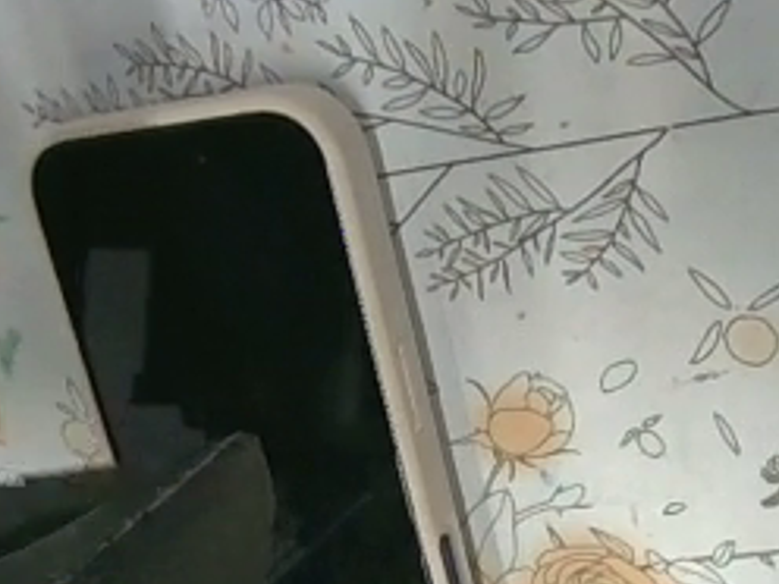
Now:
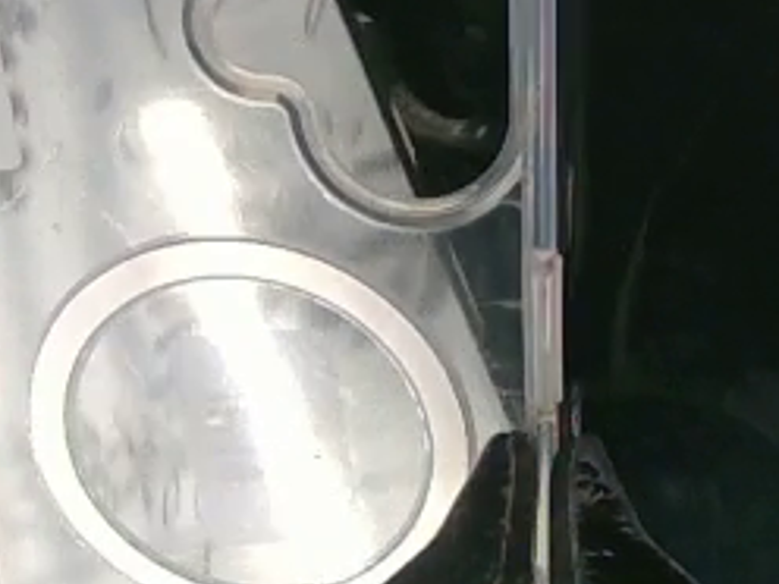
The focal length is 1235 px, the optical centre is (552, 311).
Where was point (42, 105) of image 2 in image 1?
out of view
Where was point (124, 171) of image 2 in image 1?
out of view
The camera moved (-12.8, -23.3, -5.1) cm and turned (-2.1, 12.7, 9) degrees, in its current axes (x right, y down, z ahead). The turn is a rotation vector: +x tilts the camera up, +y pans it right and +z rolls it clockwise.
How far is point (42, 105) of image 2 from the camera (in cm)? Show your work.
Match in image 1: out of view, so can't triangulate
Depth by eye ≈ 15.9 cm
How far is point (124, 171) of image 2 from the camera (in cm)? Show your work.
Match in image 1: out of view, so can't triangulate
Depth by eye ≈ 16.0 cm
